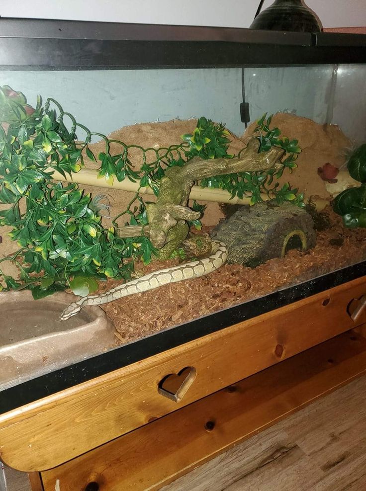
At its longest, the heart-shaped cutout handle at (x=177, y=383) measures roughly 89 millimeters.
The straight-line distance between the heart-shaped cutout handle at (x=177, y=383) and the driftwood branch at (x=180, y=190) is 416 millimeters.
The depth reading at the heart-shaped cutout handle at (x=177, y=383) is 952 millimeters.
